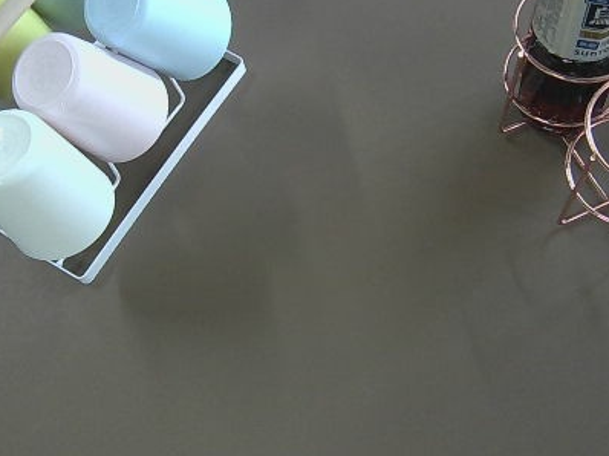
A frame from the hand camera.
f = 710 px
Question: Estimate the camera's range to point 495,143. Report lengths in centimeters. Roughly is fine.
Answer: Measured from the camera, point 495,143 is 56cm away.

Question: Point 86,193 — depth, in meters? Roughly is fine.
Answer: Point 86,193 is at a depth of 0.47m.

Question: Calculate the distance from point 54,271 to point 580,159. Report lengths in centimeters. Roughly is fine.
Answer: Straight-line distance, point 54,271 to point 580,159: 42cm.

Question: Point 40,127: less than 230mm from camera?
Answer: no

